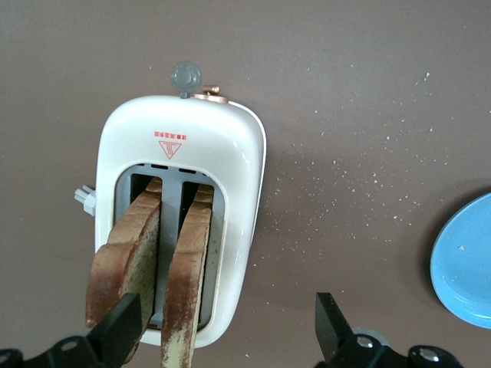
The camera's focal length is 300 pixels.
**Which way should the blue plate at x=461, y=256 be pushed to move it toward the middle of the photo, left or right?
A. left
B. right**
A

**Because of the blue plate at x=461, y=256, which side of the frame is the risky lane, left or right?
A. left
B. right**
B

